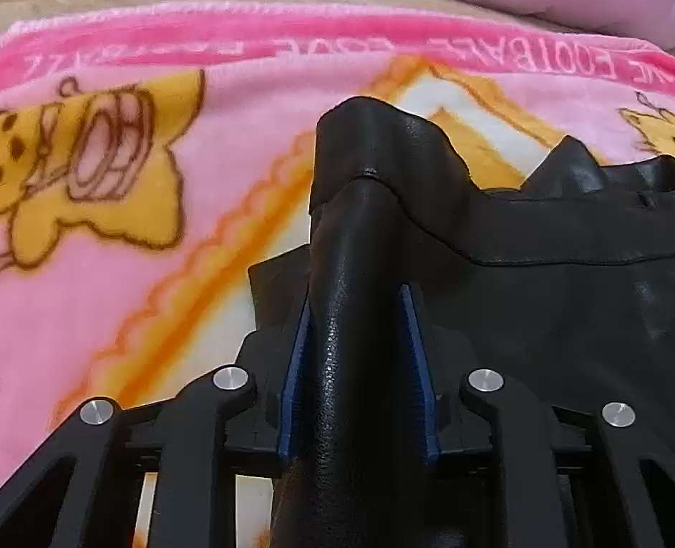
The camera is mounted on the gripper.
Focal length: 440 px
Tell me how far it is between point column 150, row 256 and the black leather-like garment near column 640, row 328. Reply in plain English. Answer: Estimated: 23.5 centimetres.
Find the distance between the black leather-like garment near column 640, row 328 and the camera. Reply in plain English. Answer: The camera is 15.6 centimetres from the black leather-like garment near column 640, row 328.
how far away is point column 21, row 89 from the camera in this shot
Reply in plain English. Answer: Point column 21, row 89 sits about 27.8 centimetres away.
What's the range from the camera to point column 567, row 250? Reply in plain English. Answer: Somewhere near 17.6 centimetres.
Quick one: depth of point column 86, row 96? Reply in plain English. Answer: It's 25.8 centimetres away.
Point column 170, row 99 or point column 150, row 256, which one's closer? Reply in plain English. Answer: That's point column 150, row 256.
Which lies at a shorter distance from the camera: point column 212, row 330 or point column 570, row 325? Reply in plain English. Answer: Point column 570, row 325, I think.
